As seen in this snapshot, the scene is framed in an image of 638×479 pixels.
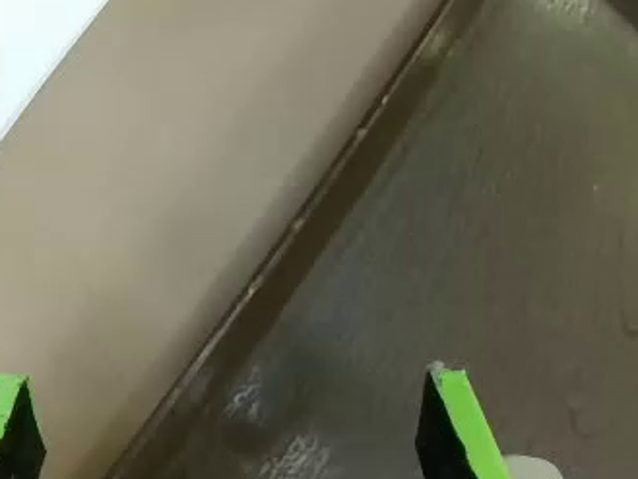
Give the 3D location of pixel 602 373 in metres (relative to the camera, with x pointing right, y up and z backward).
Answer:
(0.122, -0.058, -0.278)

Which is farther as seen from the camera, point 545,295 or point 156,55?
point 545,295

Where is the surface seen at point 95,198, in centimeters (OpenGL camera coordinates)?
(-7.8, 1.4, -23.5)

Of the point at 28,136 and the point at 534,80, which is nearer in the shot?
the point at 28,136

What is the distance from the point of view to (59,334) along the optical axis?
0.746ft

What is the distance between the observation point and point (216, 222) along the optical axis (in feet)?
0.81

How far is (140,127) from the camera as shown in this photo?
241 mm

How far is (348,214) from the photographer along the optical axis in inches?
9.96

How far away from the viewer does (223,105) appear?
250 millimetres

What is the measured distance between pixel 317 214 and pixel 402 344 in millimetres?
63

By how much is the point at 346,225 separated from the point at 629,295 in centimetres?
13.5

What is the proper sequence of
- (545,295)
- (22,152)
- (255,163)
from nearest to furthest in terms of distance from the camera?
1. (22,152)
2. (255,163)
3. (545,295)

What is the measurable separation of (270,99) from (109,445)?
13.9 cm

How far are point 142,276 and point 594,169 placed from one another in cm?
19.3

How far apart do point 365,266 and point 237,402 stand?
67 mm

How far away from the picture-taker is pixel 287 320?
244 millimetres

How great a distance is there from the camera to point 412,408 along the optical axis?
9.98 inches

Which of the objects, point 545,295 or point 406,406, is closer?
point 406,406

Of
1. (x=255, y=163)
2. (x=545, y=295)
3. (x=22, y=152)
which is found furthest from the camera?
(x=545, y=295)

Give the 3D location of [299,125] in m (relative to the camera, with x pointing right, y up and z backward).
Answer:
(-0.007, 0.043, -0.257)

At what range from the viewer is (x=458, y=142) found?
0.27 meters

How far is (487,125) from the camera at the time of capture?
0.27m

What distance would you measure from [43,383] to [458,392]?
151 mm
